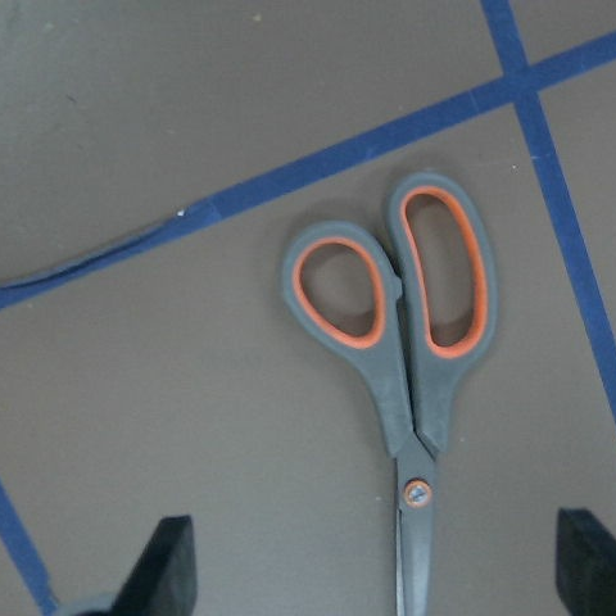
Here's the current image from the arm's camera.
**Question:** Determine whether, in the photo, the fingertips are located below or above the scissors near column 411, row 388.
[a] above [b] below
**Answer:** b

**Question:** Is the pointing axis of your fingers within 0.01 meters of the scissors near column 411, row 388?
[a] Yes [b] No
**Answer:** b

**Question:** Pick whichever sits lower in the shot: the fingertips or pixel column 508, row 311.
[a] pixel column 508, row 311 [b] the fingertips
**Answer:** b

